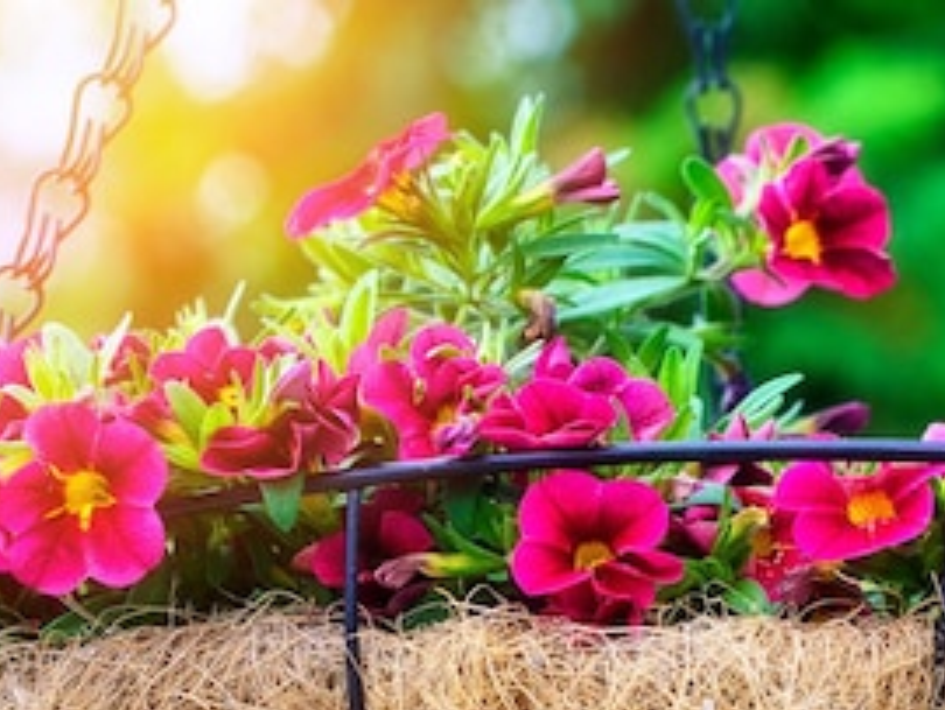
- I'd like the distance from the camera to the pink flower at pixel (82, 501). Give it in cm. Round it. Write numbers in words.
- Fifty-seven centimetres
